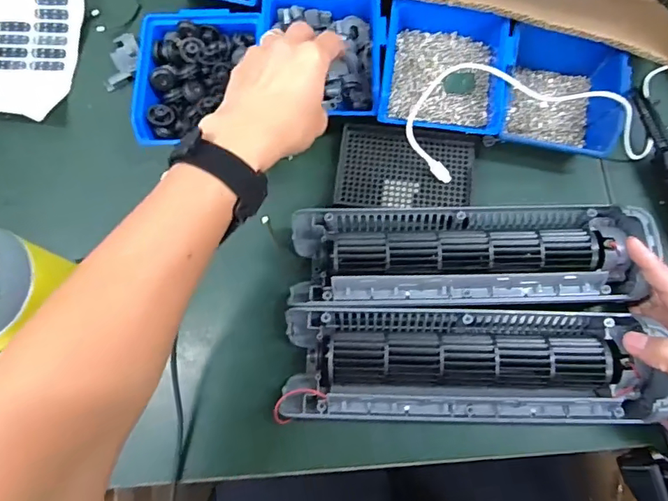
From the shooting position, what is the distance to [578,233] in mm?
392

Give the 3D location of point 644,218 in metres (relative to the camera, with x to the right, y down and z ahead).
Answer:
(0.260, -0.027, 0.370)

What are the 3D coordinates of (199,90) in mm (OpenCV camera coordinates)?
(-132, -160, 474)

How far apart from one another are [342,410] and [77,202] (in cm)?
37.5

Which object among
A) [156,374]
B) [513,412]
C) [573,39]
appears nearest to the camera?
[156,374]

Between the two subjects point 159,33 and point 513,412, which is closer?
point 513,412

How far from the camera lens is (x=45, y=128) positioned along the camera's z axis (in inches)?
20.24

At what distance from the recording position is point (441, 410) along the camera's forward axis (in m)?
0.37

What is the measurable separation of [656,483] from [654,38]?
1.359 feet

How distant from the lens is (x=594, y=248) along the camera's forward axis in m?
0.38

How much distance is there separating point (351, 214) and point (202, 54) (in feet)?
0.71

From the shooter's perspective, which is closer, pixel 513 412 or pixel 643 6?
pixel 513 412

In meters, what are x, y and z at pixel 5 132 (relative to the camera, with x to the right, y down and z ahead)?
(-0.337, -0.123, 0.510)

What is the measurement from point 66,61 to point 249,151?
36.0 cm

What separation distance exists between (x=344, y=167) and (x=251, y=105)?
0.15 metres

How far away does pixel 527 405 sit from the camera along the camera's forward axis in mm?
364

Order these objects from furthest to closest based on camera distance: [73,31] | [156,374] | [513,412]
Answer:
[73,31], [513,412], [156,374]

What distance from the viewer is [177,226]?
0.29 meters

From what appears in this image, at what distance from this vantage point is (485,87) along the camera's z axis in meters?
0.47

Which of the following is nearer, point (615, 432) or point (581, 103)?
point (615, 432)

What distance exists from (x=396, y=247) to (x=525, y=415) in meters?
0.17

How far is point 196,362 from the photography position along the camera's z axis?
0.45 meters

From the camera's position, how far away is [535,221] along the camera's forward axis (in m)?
0.42
